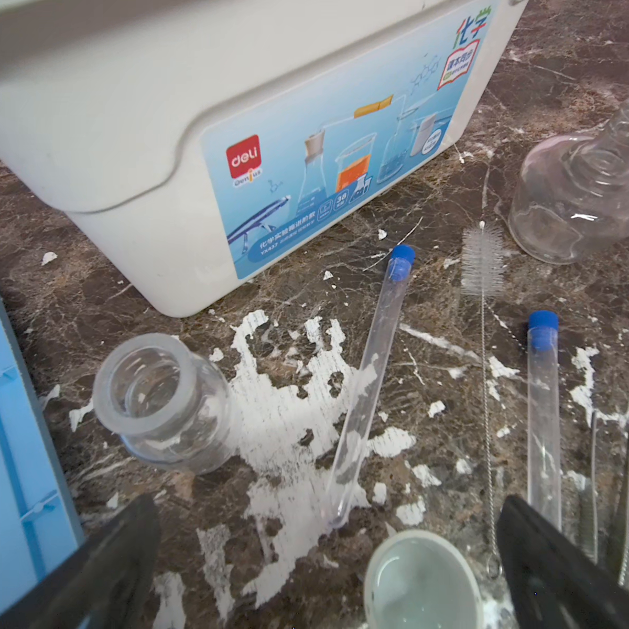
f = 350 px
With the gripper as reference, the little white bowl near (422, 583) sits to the right.
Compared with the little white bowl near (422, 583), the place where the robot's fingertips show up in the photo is higher.
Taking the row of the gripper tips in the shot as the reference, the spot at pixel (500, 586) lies below it.
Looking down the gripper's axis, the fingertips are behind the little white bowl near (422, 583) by 0.8 inches.
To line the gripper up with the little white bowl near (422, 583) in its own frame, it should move 1.6 inches right and 2.8 inches down.
